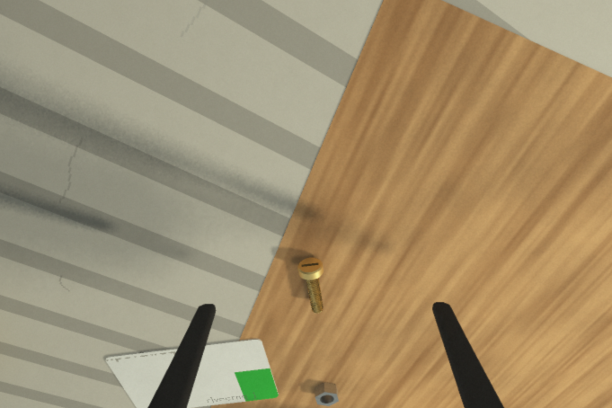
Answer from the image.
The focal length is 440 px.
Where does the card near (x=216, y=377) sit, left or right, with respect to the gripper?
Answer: left
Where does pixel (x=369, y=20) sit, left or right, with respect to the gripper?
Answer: right
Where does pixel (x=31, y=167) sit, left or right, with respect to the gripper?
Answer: left
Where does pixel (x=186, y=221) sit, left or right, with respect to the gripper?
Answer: left
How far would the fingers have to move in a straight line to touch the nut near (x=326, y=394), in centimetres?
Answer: 10
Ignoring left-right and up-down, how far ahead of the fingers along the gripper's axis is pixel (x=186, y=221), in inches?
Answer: 1
